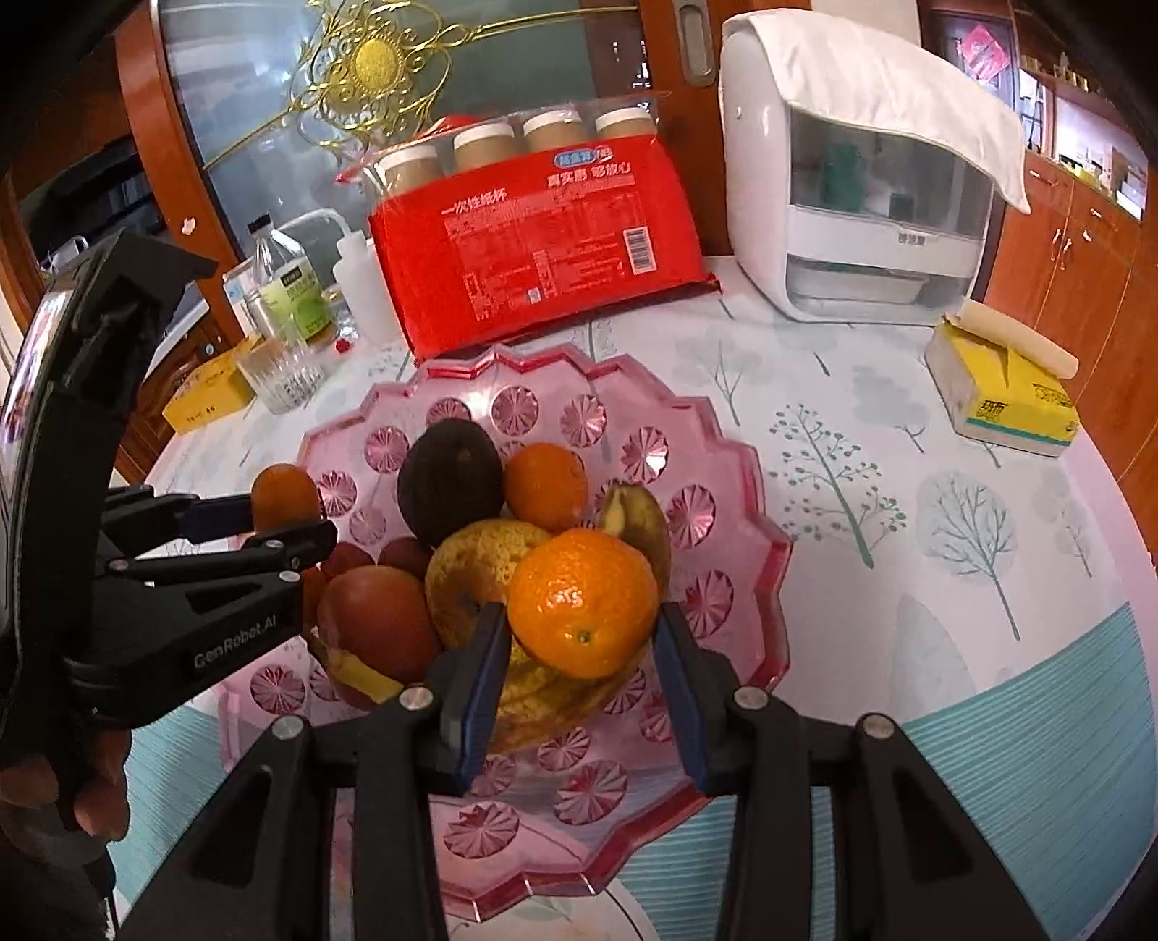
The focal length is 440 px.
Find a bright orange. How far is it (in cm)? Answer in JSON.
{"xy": [585, 596], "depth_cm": 10.5}
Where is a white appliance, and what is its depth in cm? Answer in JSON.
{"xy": [842, 243], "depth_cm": 26.1}
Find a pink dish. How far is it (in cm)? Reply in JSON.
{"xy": [552, 818], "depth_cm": 12.1}
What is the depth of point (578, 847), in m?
0.102
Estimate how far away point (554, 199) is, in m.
0.301
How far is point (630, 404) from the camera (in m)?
0.223
